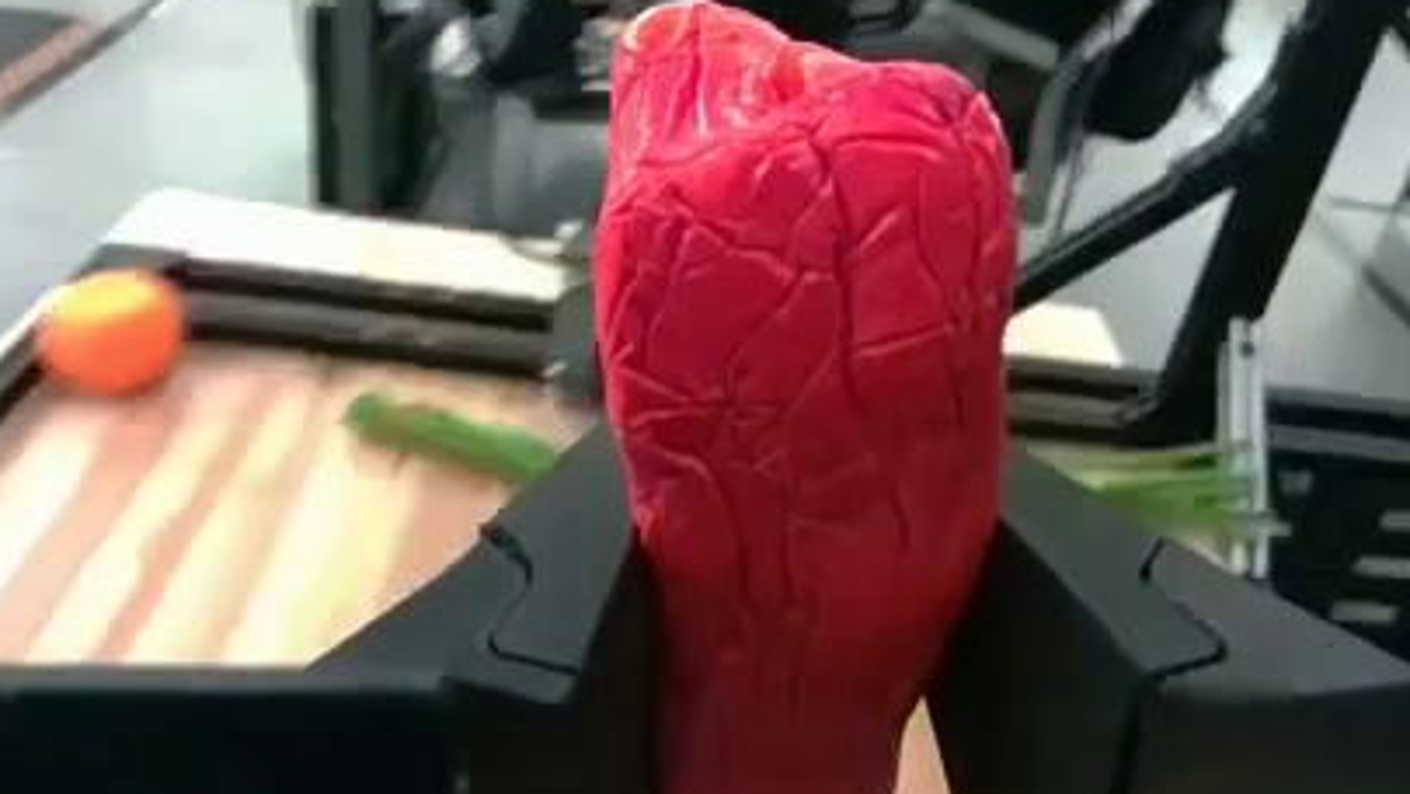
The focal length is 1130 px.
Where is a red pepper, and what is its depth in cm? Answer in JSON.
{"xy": [805, 370], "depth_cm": 7.2}
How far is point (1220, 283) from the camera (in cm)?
69.2
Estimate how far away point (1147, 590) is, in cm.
6.6
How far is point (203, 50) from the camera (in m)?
3.302
